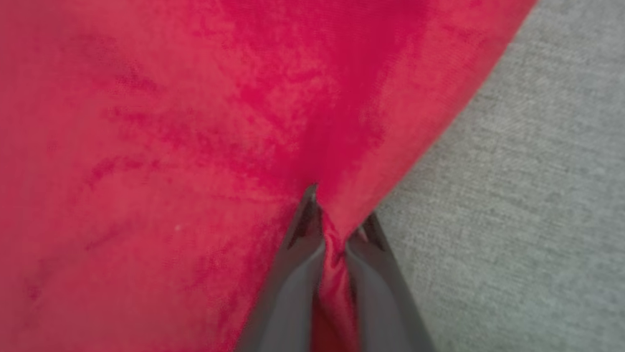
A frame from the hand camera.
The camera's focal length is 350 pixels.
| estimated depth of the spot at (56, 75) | 109 mm |
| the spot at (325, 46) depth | 92 mm |
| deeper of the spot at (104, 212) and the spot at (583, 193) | The spot at (104, 212) |
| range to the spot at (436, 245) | 91 mm |
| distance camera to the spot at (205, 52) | 98 mm |
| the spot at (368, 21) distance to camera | 87 mm |
